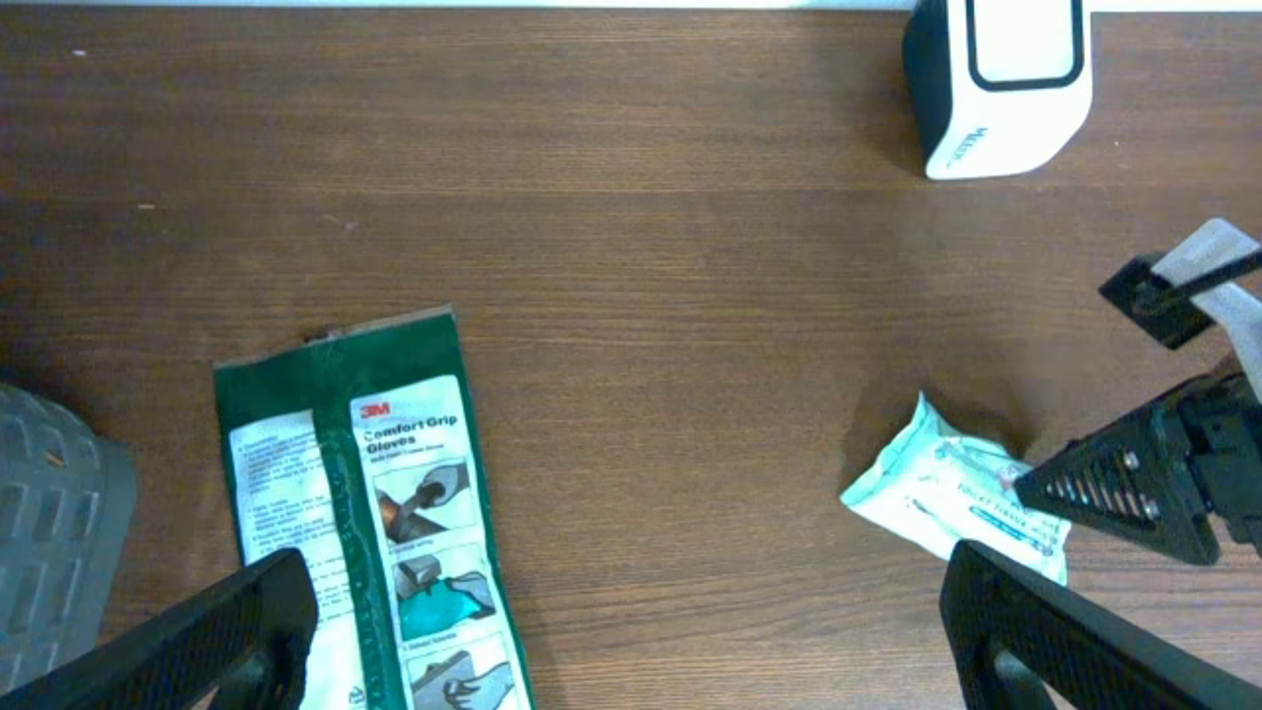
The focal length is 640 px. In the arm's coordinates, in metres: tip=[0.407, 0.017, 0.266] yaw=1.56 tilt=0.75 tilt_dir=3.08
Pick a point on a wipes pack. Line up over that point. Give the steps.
Wipes pack: pixel (935, 494)
Spot straight below the gripper: (608, 556)
Offset right in the image ≈ 0.187 m
Offset up in the image ≈ 0.035 m
Image right, in the arm's axes = (cos(yaw), sin(yaw)) = (cos(1.56), sin(1.56)) = (0.011, 1.000)
Image up, in the arm's axes = (-sin(yaw), cos(yaw)) = (-1.000, 0.011)
Move = offset right · image right + offset up · image up = 0.187 · (0.011, 1.000) + 0.035 · (-1.000, 0.011) = (-0.033, 0.187) m
New position = tip + move = (0.407, 0.017) + (-0.033, 0.187) = (0.374, 0.204) m
Length of the move = √((-0.033)² + 0.187²) = 0.190 m
Lined up before moving (within 0.02 m)? 0.190 ≥ 0.02, so no
